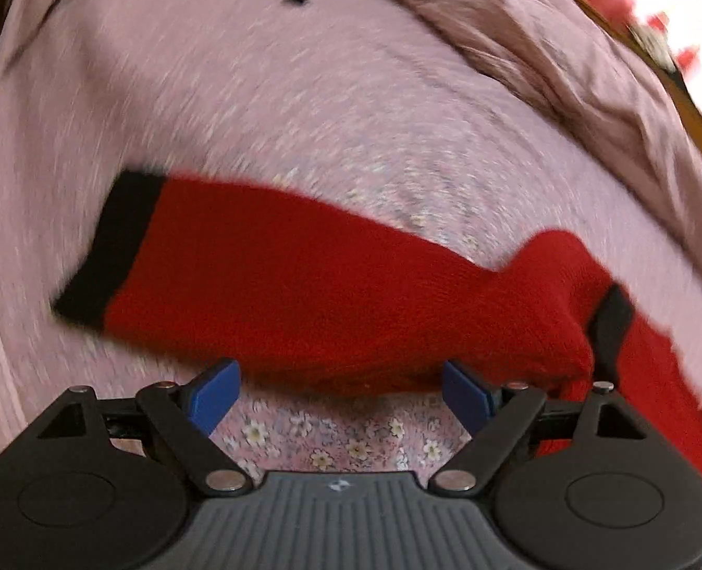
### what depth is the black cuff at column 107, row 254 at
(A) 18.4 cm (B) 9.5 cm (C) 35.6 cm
(A)

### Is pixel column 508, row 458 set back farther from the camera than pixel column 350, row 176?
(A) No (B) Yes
(A)

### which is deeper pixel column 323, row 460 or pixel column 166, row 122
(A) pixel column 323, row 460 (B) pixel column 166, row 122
(B)

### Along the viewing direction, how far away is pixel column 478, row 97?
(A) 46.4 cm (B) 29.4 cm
(A)

